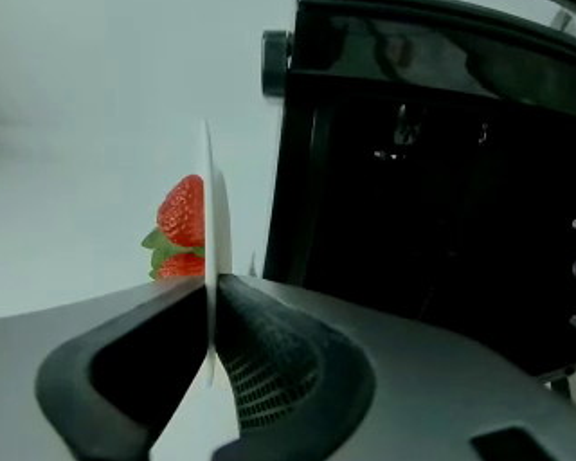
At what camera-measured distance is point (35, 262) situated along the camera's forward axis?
722mm

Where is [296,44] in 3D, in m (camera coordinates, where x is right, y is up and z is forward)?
(0.008, 0.086, 0.110)

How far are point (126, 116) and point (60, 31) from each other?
42.4 cm

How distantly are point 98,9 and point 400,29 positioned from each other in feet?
3.20

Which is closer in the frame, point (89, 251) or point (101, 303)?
point (101, 303)

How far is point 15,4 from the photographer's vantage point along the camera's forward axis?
42.7cm

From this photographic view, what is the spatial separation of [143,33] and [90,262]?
31.21 inches

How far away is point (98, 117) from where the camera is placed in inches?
34.15

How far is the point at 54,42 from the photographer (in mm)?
587

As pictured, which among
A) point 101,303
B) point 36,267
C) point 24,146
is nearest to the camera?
point 101,303

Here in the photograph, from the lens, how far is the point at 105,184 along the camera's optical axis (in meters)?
0.95

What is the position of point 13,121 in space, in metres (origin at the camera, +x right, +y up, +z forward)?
(-1.357, 0.451, 0.846)

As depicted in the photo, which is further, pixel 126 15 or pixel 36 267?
pixel 36 267

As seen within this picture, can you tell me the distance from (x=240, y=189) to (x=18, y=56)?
1.11 m

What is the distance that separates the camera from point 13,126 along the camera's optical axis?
2.803ft

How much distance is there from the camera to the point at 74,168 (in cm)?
97.4

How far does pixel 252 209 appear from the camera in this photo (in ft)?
3.21

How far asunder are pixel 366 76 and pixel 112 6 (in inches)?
36.49

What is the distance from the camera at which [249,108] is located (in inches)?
34.30

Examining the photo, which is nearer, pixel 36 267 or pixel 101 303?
pixel 101 303

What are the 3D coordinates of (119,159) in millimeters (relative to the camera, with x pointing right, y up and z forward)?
(-708, 272, 982)

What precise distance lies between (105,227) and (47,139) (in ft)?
1.97

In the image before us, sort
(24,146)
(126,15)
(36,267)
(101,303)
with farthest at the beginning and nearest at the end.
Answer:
(24,146) → (36,267) → (126,15) → (101,303)
